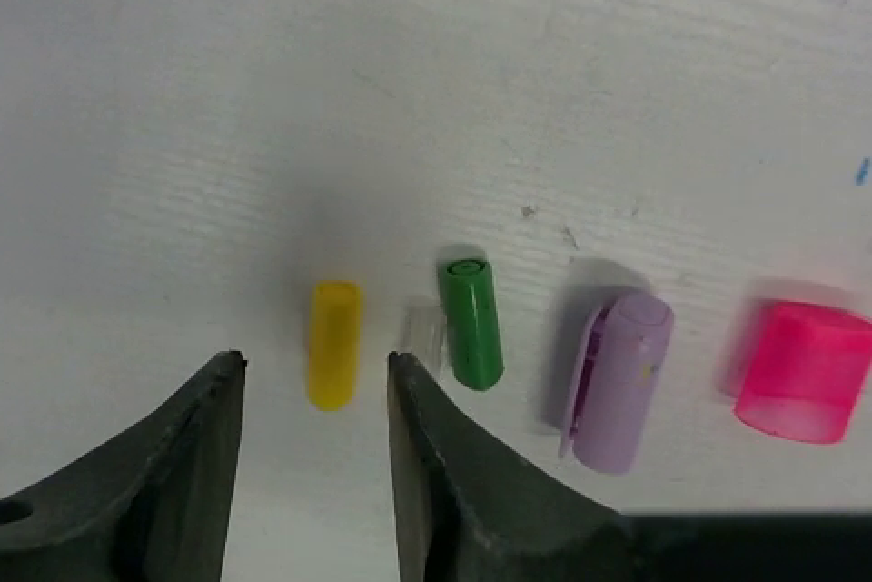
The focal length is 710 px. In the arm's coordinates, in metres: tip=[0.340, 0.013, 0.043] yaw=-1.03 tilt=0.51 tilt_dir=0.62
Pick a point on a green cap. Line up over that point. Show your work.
Green cap: pixel (464, 280)
Going straight down, the gripper lands at: (332, 311)
Gap right in the picture: about 0.031 m
Gap up in the picture: about 0.009 m
Picture right, in the arm's axes = (cos(yaw), sin(yaw)) = (cos(-1.03), sin(-1.03)) = (0.515, -0.857)
Picture up, in the arm's axes = (-sin(yaw), cos(yaw)) = (0.857, 0.515)
Move = gap right * picture right + gap up * picture up = 0.031 * (0.515, -0.857) + 0.009 * (0.857, 0.515) = (0.024, -0.022) m
Goal = tip + move = (0.340, 0.013) + (0.024, -0.022) = (0.364, -0.009) m
Length of the move = sqrt(0.024^2 + (-0.022)^2) = 0.033 m
Lined up before the move (within 0.02 m)? 0.033 >= 0.02, so no
